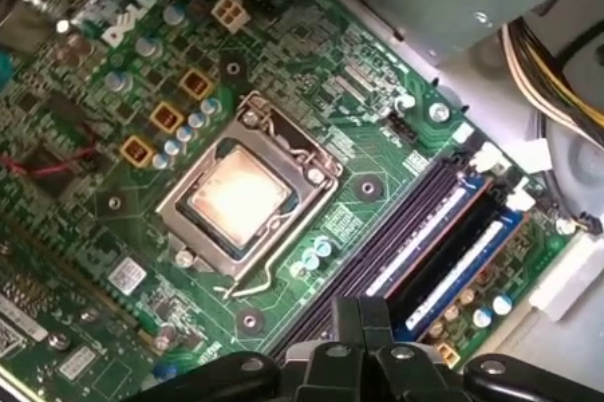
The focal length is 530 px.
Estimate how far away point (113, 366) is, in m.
0.18
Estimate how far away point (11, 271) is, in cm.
18.7
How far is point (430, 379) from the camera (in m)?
0.10
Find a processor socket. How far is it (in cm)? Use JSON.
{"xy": [263, 181], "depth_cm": 21.6}
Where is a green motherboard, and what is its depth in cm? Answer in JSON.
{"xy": [197, 54], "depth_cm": 22.0}
